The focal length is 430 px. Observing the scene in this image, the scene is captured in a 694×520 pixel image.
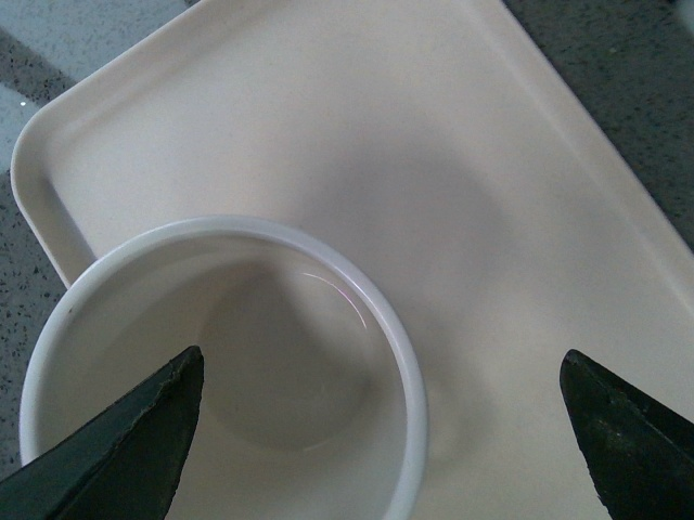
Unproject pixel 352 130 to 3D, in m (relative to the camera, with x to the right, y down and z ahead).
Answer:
(0.003, -0.060, 0.193)

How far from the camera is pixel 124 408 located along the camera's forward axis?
0.08 metres

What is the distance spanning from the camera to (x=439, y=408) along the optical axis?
18.3 centimetres

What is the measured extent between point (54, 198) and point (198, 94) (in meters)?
0.08

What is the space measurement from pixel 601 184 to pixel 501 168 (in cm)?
4.4

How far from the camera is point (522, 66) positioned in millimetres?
191

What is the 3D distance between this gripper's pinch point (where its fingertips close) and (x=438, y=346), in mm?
91

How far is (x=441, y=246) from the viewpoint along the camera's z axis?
0.19m

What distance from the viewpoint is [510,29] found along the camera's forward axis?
0.19 meters

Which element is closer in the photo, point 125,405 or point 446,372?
point 125,405

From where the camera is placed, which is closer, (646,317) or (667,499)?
(667,499)

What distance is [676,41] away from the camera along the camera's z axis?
0.20 metres

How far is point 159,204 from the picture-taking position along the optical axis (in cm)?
19.3

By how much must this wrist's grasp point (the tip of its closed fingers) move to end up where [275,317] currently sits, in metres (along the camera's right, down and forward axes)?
(-0.039, 0.000, 0.086)

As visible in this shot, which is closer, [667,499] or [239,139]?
[667,499]

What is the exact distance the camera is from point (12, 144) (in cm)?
19.9

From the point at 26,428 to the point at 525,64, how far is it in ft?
0.72

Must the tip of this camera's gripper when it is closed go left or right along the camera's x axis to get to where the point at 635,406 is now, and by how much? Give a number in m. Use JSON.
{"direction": "right", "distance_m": 0.045}

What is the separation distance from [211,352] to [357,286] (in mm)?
110

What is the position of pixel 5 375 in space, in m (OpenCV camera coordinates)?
(-0.153, 0.049, 0.192)

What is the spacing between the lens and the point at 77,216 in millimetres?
193

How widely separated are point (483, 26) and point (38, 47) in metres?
0.21

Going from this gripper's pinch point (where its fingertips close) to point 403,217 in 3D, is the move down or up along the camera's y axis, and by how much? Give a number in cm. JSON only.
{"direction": "up", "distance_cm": 4.4}

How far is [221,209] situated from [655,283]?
7.55 inches

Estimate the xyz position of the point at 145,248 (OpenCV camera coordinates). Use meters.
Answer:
(-0.049, -0.004, 0.104)
